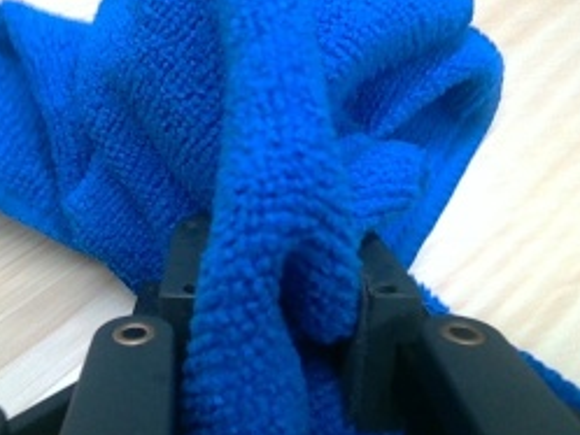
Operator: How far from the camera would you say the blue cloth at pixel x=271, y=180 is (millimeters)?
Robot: 71 millimeters.
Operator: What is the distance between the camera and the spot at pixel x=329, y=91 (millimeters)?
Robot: 87 millimeters.
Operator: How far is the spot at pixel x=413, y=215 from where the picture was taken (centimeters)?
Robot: 11.6 centimeters.
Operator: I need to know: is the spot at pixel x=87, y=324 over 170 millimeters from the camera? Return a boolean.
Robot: False
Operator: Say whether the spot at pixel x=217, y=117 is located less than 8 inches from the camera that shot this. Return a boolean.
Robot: True
